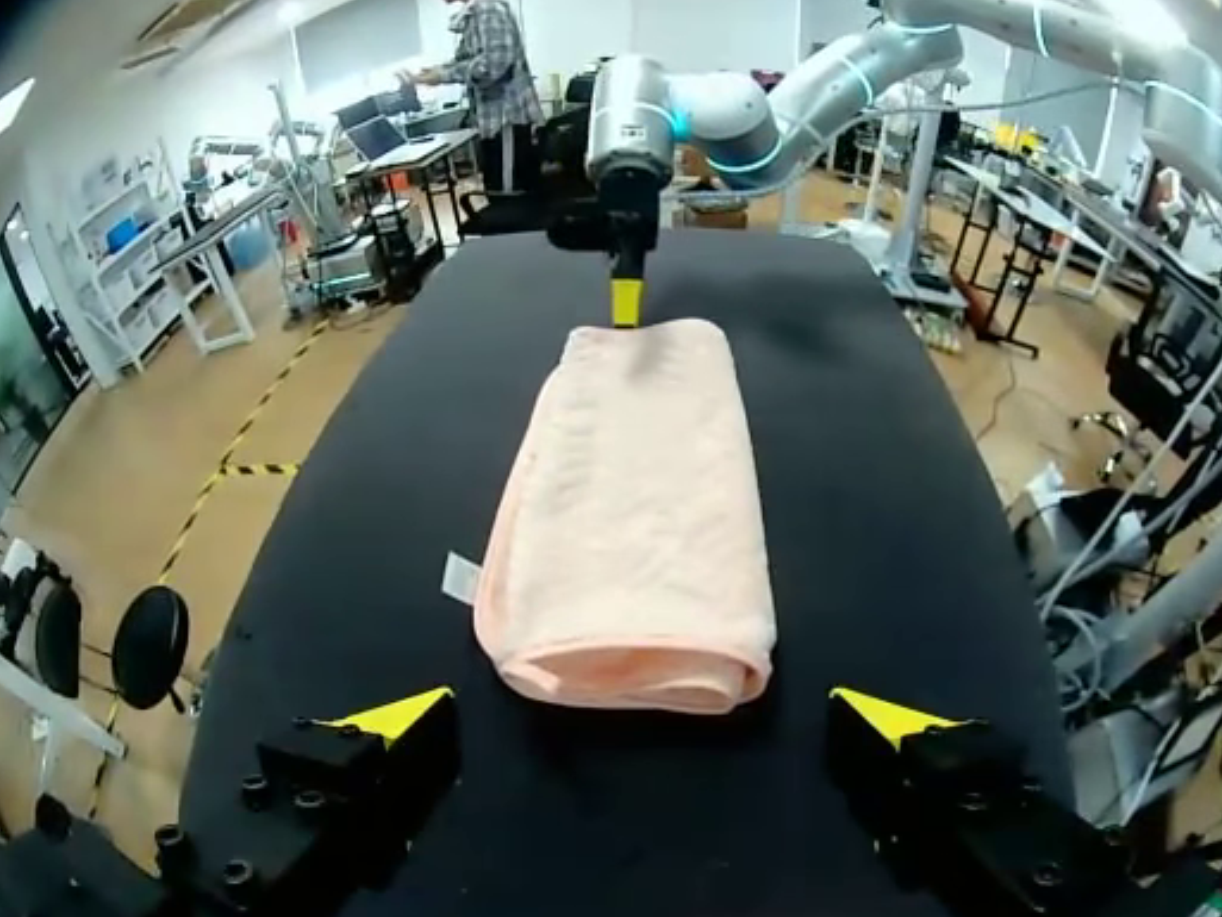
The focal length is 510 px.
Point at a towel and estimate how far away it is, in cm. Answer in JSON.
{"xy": [622, 594], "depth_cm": 28.9}
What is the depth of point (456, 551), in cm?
37.2
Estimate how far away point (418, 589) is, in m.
0.351
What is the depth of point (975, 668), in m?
0.294
